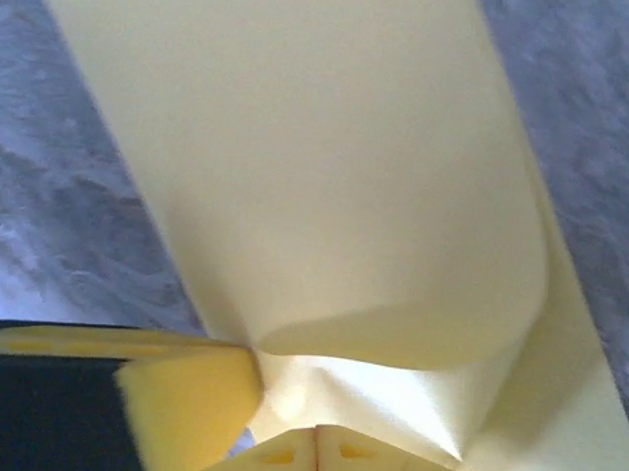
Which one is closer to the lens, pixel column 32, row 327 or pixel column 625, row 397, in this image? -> Pixel column 625, row 397.
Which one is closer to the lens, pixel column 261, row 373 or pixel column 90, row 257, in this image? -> Pixel column 261, row 373.
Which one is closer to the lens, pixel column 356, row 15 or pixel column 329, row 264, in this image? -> Pixel column 356, row 15.
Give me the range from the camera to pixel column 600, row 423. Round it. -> ~8 cm.
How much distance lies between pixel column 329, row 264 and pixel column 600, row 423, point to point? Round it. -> ~5 cm.
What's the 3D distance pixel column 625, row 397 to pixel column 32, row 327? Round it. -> ~13 cm.
